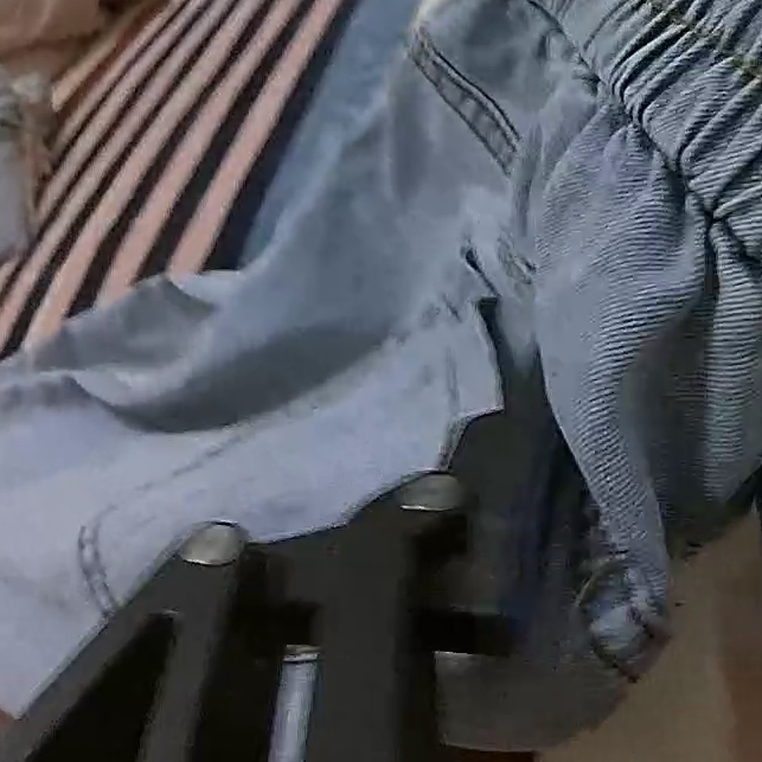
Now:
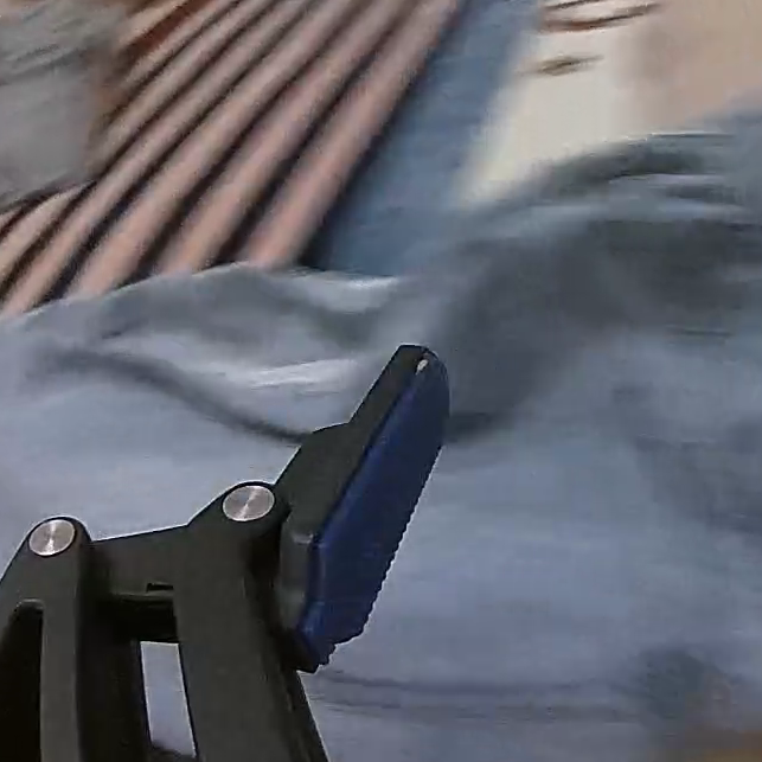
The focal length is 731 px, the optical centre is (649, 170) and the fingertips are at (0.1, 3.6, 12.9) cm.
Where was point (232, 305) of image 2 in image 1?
[140, 317]
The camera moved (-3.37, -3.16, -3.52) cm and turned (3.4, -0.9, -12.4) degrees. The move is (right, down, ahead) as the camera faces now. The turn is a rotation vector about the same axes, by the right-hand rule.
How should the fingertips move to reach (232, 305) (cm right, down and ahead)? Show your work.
Match in image 1: (140, 317)
Lens distortion: too large to triangulate
Depth by eye ≈ 29.3 cm
Right of the camera ≈ -19.2 cm
Down from the camera ≈ 6.2 cm
From the fingertips = (right, down, depth) - fingertips = (-19.2, 6.2, 29.3) - (0.1, 3.6, 12.9) = (-19.3, 2.6, 16.4) cm
Between the fingers? no
